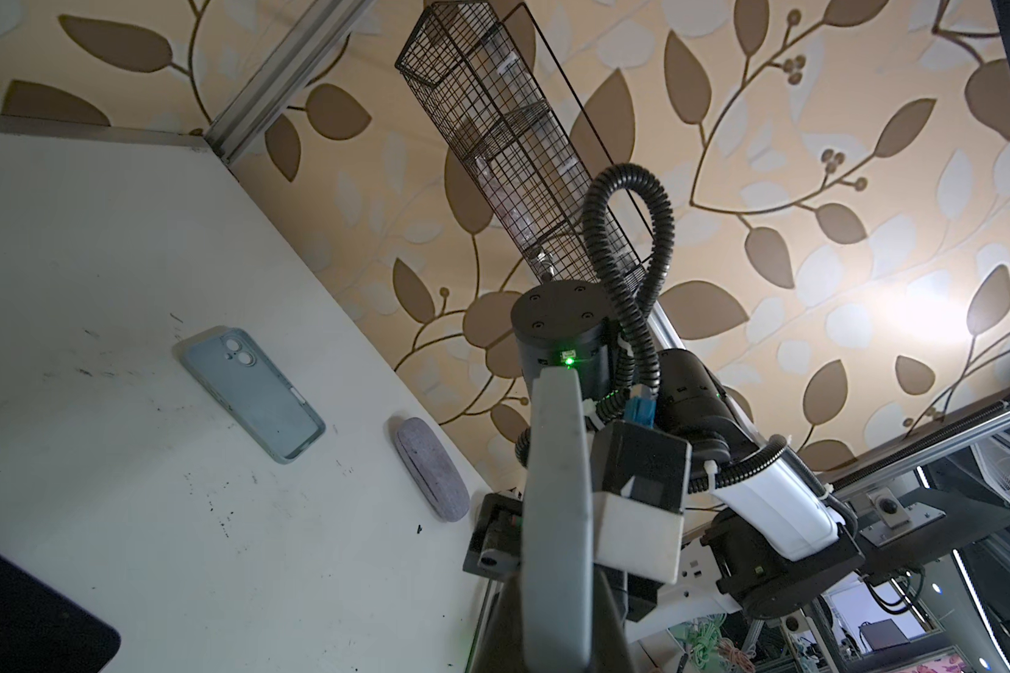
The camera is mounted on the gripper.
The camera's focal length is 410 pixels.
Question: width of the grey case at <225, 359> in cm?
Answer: ~7.0 cm

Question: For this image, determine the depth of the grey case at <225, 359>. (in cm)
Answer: ~44.7 cm

